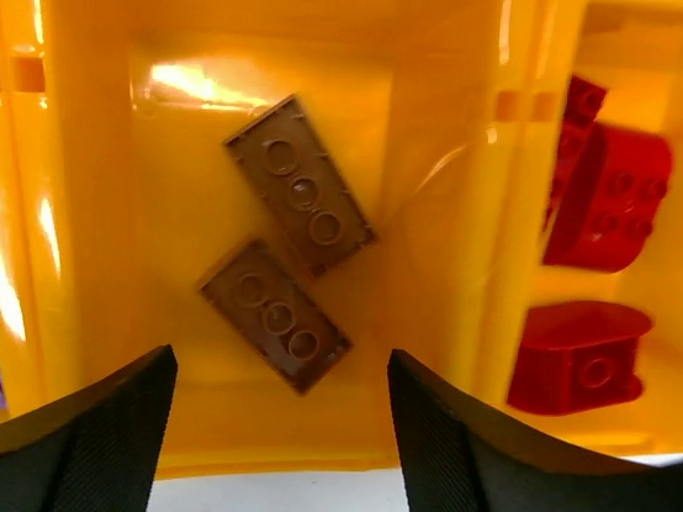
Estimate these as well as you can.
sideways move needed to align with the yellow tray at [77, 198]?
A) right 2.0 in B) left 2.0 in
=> B)
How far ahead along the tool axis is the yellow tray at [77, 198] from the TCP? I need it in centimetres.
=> 1.4 cm
